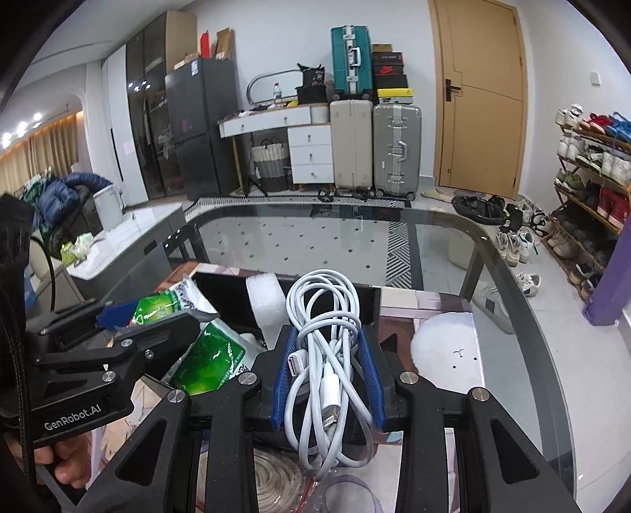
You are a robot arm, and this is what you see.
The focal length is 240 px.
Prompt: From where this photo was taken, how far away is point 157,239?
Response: 90.8 centimeters

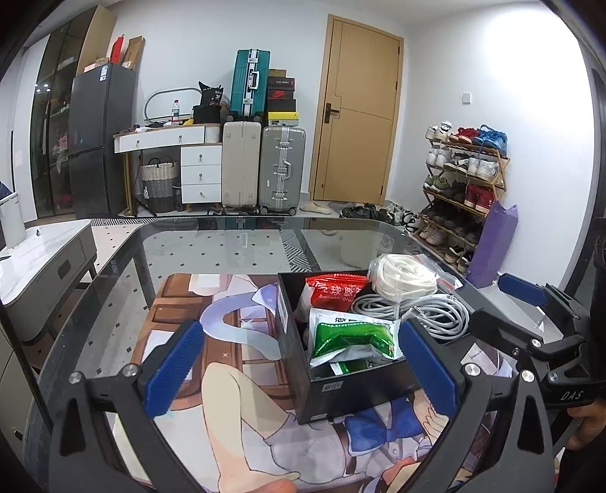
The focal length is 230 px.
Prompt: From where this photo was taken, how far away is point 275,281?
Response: 30.1 centimeters

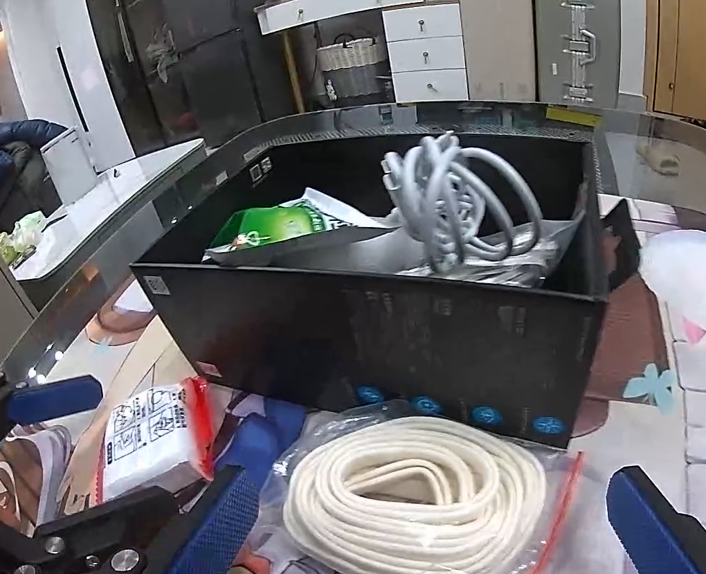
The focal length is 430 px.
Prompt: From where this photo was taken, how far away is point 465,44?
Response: 174.8 centimeters

